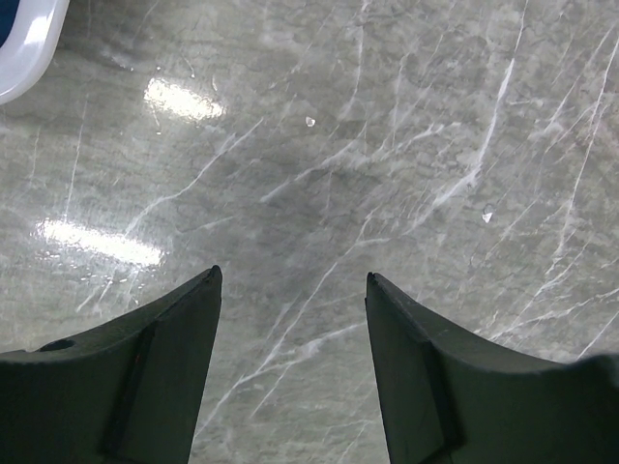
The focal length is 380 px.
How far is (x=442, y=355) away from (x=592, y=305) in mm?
418

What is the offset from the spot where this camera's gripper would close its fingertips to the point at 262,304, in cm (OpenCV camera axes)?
(-3.0, 3.7, 14.7)

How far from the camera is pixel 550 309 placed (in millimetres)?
374

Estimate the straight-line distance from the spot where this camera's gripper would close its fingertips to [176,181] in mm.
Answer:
148

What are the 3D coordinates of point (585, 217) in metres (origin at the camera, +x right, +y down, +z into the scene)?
(0.264, -0.016, 0.357)

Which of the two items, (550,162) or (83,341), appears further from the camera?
(550,162)

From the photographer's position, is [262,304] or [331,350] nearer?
[262,304]

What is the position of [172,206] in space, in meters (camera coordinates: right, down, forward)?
(-0.094, -0.019, 0.262)

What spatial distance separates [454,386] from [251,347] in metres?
0.260

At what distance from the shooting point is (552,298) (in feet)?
1.219

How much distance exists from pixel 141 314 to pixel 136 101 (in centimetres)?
19.0

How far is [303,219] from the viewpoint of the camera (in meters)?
0.287

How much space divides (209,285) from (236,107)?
16.3 centimetres

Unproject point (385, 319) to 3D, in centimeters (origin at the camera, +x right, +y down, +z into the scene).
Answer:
(2.3, 2.6, 11.5)

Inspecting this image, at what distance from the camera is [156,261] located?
26.8 centimetres

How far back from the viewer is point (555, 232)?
0.352 meters

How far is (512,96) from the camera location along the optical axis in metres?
0.305

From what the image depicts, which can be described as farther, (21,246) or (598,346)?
(598,346)

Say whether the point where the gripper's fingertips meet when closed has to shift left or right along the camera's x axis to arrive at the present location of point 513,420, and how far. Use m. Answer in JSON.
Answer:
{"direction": "right", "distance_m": 0.033}

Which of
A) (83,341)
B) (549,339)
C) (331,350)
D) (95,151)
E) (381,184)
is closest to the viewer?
(83,341)

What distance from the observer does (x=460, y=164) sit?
0.309 meters

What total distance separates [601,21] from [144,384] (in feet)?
1.354

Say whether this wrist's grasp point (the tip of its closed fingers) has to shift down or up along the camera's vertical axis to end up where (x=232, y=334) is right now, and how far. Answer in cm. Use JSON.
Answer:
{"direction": "down", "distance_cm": 6.1}

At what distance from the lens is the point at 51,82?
22.6 centimetres

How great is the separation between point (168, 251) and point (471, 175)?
9.74 inches

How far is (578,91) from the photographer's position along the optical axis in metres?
0.320

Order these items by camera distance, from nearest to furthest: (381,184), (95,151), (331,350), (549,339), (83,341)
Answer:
(83,341) < (95,151) < (381,184) < (331,350) < (549,339)
